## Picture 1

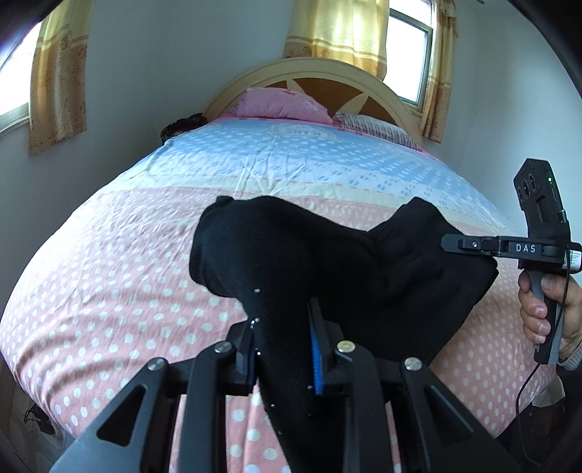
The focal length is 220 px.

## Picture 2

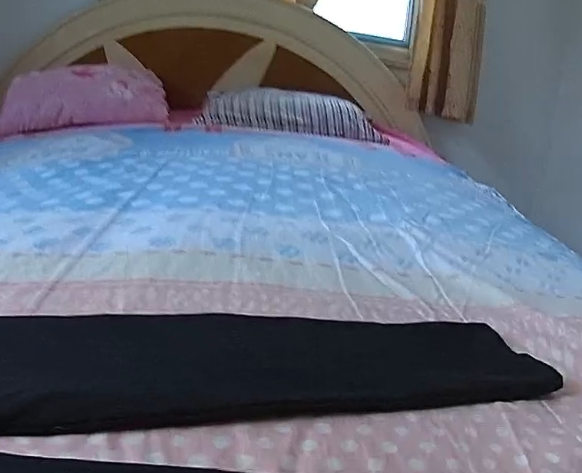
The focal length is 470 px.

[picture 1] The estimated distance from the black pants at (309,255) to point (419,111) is two hundred nineteen centimetres.
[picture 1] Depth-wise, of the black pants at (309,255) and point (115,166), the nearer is the black pants at (309,255).
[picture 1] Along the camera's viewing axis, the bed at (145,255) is twenty-five centimetres out.
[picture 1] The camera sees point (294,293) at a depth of eleven centimetres.
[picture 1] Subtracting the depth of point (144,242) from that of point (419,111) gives one hundred twenty-one centimetres.
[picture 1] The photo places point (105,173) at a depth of one hundred three centimetres.
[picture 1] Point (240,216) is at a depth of thirteen centimetres.
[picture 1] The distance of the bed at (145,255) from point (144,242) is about three centimetres.
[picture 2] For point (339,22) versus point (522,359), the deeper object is point (339,22).
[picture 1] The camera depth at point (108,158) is one hundred two centimetres.
